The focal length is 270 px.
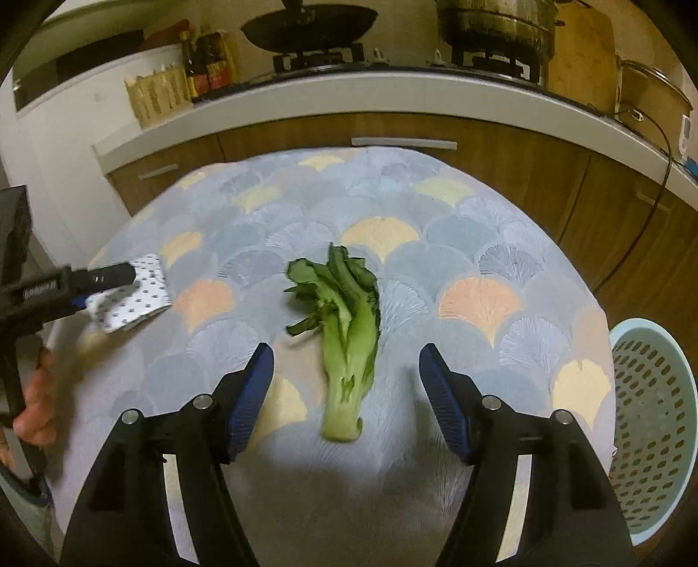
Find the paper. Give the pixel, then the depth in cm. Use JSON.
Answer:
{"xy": [130, 297], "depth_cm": 17.3}

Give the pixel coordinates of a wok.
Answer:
(305, 26)

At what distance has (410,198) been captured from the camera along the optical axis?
0.771ft

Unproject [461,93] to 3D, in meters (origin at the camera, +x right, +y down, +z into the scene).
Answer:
(0.138, -0.234, 0.248)

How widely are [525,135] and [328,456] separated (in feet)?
1.350

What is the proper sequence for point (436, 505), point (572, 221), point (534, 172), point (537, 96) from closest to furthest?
point (436, 505) < point (537, 96) < point (534, 172) < point (572, 221)

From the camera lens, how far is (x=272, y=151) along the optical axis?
371 millimetres

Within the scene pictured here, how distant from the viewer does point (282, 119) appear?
0.326 m

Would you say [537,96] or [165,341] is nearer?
[165,341]

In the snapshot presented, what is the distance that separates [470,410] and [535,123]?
0.366m

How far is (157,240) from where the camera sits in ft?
0.821

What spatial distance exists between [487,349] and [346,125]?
0.324 metres

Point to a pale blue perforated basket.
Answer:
(655, 401)

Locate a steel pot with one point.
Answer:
(493, 22)

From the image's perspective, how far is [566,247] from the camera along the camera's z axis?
376 mm

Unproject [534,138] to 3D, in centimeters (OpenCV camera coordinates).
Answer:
(25.7, -20.0, 26.5)

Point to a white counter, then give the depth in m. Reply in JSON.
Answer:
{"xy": [392, 96], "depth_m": 0.273}

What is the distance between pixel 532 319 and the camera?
14.4 centimetres

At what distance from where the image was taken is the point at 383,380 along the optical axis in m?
0.135

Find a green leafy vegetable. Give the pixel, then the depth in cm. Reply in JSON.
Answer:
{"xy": [349, 331], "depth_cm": 13.4}

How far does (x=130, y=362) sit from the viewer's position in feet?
0.499

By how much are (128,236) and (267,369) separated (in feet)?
1.033

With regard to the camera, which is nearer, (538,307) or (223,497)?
(223,497)
